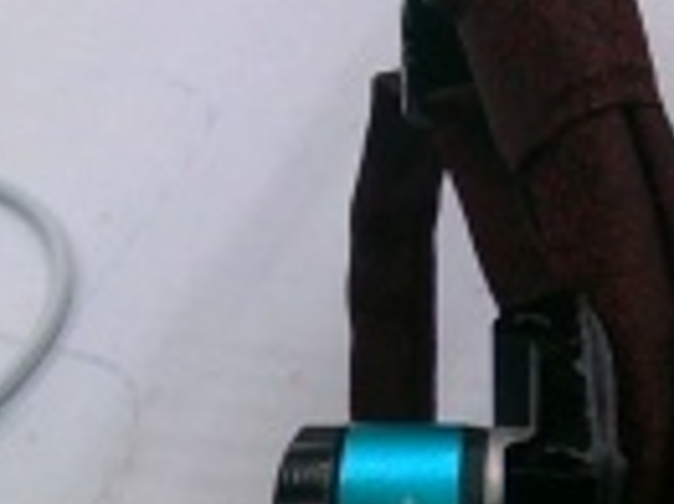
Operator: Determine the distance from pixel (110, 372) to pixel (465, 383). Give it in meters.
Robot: 0.094 m
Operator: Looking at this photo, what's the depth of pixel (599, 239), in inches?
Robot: 3.4 in
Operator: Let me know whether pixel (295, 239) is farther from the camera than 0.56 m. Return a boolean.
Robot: False
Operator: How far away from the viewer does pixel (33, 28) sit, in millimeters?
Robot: 451 mm
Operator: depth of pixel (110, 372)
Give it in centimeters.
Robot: 30.9 cm
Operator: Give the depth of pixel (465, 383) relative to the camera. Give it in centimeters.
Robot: 29.2 cm
